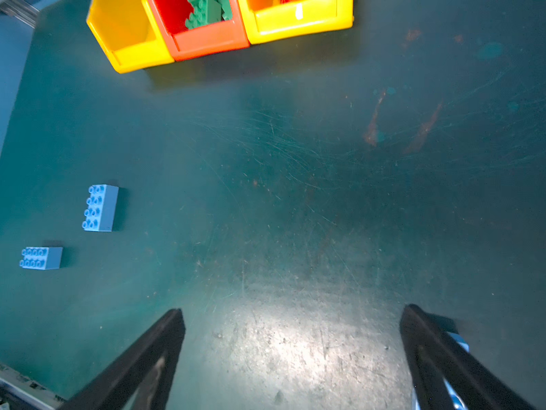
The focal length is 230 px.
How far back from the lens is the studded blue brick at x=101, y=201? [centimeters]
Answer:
33.3 centimeters
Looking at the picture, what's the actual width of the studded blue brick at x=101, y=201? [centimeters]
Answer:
3.8 centimeters
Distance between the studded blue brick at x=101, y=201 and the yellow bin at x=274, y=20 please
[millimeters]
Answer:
326 millimeters
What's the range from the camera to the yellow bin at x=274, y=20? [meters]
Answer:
0.251 meters
